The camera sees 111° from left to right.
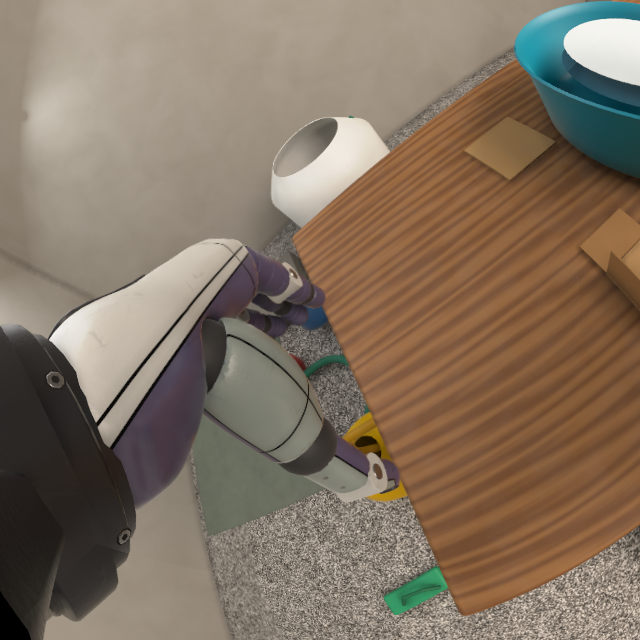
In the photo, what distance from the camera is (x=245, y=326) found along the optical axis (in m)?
0.09

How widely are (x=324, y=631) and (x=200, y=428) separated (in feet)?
4.72

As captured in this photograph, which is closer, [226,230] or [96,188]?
[96,188]

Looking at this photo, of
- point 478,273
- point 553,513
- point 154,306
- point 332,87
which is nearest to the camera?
point 154,306

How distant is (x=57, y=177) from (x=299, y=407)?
7.176 ft

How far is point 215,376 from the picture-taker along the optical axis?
7.9 cm

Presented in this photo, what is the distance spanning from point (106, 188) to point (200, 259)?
81.69 inches

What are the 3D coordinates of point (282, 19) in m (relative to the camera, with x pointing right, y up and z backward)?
(-0.196, 1.570, -1.218)

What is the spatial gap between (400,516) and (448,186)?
3.659ft

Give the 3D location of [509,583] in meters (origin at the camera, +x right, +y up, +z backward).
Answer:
(0.222, -0.308, -0.255)

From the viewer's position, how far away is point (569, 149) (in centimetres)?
39.4

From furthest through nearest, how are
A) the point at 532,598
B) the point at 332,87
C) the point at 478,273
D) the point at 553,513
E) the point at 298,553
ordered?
the point at 332,87
the point at 298,553
the point at 532,598
the point at 478,273
the point at 553,513

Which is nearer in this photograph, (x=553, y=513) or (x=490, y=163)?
(x=553, y=513)

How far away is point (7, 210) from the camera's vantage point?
1.34 metres

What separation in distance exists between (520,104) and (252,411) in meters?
0.74

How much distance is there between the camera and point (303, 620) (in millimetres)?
1062

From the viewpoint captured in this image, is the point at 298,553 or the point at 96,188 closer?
the point at 298,553

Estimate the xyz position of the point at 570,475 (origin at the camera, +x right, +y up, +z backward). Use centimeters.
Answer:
(28.4, -17.6, -27.0)

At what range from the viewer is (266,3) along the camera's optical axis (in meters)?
1.13

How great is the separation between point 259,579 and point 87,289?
86.17 inches

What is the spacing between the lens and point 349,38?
1.38 m

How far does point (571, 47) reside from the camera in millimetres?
284

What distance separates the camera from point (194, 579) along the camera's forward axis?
4.444 feet
